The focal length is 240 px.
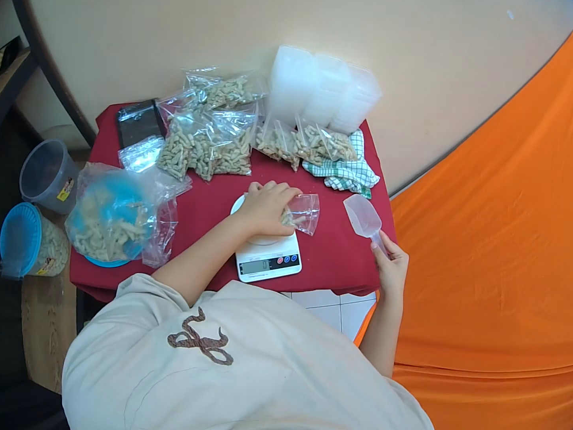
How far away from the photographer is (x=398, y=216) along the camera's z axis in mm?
1220

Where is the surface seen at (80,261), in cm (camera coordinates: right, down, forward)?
(-45.3, 10.5, 38.9)

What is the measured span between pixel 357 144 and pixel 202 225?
449 millimetres

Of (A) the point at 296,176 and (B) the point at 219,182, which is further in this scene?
(A) the point at 296,176

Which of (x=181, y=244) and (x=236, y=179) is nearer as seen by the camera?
(x=181, y=244)

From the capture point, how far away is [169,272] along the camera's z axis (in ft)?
1.13

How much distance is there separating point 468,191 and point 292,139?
779 millimetres

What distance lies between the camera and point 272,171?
1.885 feet

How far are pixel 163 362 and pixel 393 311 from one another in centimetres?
39.1

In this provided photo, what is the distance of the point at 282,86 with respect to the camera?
18.82 inches

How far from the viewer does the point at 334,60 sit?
1.574ft

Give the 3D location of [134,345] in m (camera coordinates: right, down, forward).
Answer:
(-0.124, 0.109, 0.151)

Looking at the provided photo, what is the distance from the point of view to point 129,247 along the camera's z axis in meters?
0.40

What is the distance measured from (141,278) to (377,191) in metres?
0.59

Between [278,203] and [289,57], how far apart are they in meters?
0.32

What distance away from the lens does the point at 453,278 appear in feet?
2.83

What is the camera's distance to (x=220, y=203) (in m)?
0.53

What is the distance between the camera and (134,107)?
53.0cm

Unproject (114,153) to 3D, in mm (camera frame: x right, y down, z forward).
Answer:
(-431, -156, 487)

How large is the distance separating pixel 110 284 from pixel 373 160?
751 millimetres
